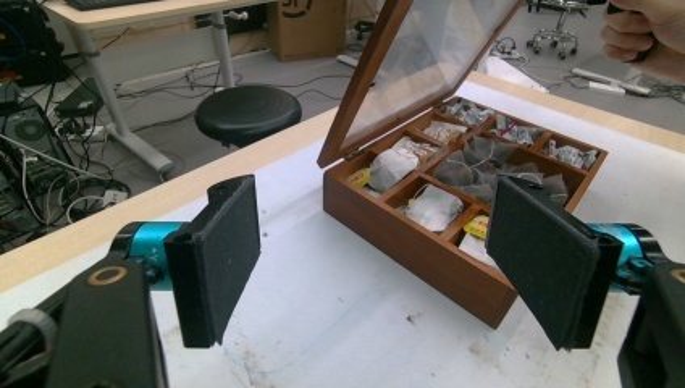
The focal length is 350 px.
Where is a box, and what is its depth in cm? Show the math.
Location: (306, 28)
Edge pixels: (268, 30), (344, 30)
Apparent size = 344 - 268 = 76 px
Real size ≈ 55.5 cm
Distance = focal length · real size / apparent size = 350 · 55.5 / 76 = 255.6 cm
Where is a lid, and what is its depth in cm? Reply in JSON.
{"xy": [432, 37], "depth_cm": 30.5}
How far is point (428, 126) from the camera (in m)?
0.443
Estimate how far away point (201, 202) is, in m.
0.371
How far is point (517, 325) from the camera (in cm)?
27.5
